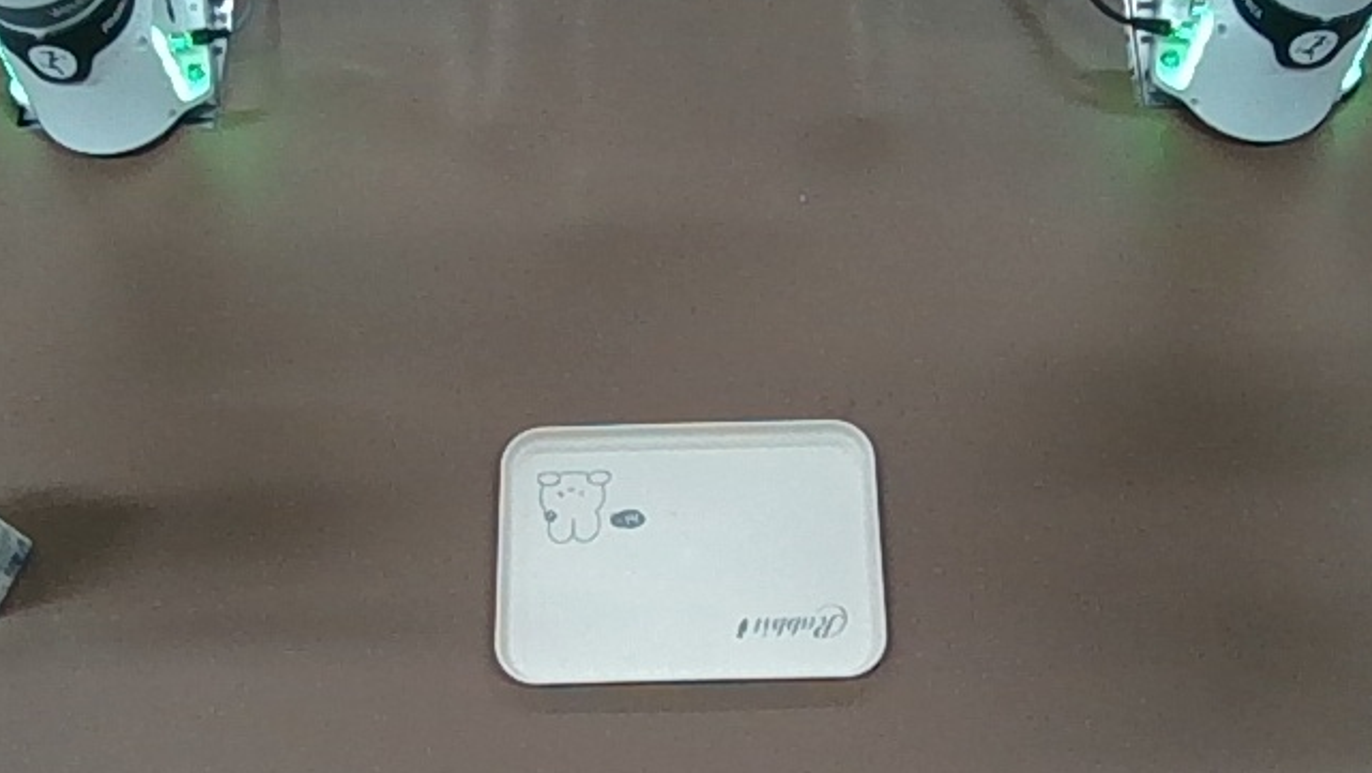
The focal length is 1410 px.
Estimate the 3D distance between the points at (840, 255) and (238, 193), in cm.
54.1
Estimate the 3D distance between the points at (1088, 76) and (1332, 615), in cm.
54.4
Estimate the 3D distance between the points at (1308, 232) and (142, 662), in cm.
104.8
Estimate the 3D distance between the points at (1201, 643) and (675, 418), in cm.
45.5
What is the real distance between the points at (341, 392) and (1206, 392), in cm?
72.5
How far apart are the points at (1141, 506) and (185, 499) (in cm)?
78.3
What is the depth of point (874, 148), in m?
1.268
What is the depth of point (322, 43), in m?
1.316
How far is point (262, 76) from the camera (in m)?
1.312
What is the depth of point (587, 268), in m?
1.228
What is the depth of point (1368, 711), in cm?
108.1
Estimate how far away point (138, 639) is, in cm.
112.6
